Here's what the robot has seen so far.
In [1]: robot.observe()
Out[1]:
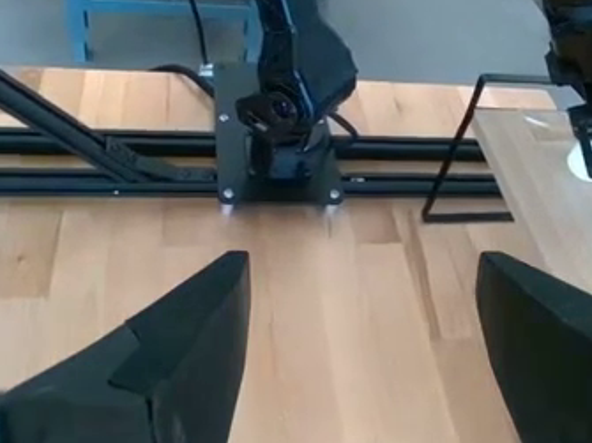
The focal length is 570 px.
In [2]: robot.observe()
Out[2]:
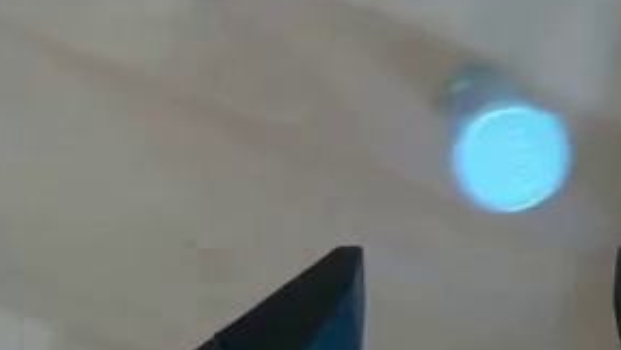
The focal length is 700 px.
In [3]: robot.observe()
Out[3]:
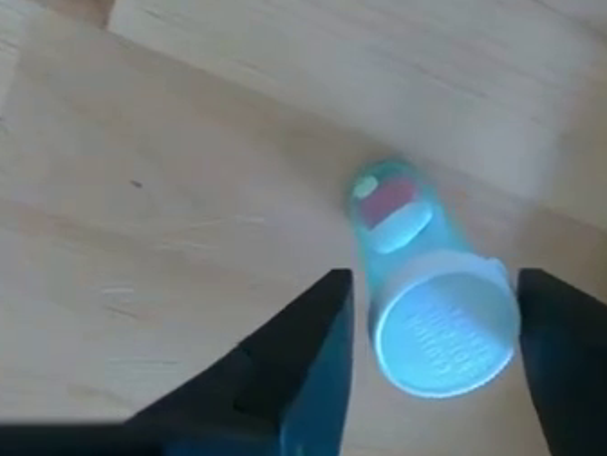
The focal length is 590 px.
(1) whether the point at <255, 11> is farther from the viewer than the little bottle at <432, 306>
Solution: Yes
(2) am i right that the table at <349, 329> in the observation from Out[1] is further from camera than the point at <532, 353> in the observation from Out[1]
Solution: Yes
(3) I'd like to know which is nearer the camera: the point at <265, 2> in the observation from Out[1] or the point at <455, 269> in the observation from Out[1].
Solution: The point at <265, 2> in the observation from Out[1]
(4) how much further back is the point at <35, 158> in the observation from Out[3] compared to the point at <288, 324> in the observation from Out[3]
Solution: ~2.6 inches
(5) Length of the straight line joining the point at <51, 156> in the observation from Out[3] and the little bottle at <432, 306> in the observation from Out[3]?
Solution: ~4.0 inches
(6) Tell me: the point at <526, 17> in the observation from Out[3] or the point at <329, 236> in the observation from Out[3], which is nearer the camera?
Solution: The point at <526, 17> in the observation from Out[3]
